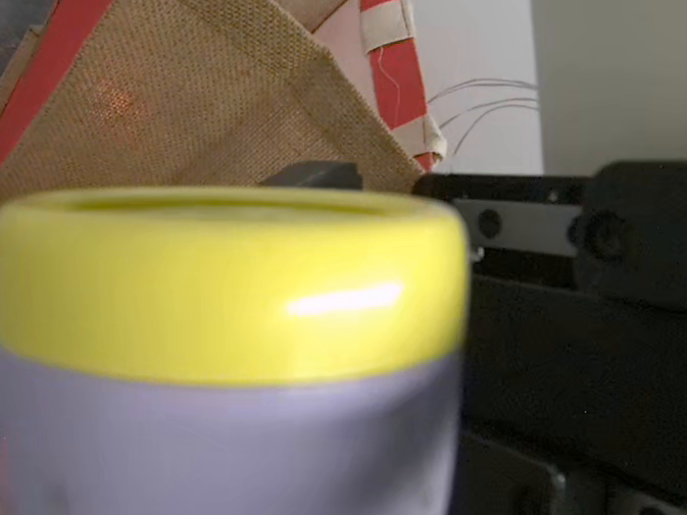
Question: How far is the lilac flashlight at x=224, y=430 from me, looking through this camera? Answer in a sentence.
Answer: The z-distance from the camera to the lilac flashlight at x=224, y=430 is 4.9 cm.

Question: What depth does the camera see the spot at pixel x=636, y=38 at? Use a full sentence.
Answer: The distance between the camera and the spot at pixel x=636, y=38 comes out to 12.0 cm.

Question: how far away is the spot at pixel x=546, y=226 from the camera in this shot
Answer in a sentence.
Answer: Measured from the camera, the spot at pixel x=546, y=226 is 13.9 cm away.

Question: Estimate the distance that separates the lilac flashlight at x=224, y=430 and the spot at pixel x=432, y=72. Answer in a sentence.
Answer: The Euclidean distance from the lilac flashlight at x=224, y=430 to the spot at pixel x=432, y=72 measures 61.8 cm.

